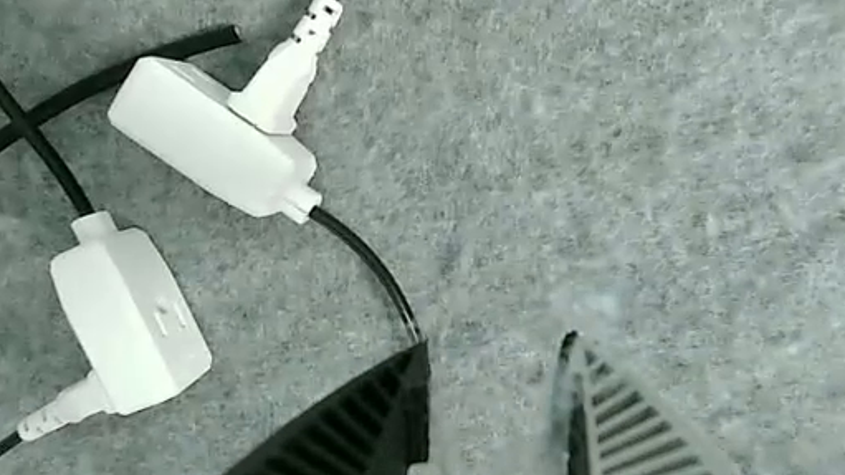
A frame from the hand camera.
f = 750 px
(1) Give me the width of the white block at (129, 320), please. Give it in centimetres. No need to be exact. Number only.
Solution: 3
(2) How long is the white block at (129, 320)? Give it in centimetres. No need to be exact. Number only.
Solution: 5
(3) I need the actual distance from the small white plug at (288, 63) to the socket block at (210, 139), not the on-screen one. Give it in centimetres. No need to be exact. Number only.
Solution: 3
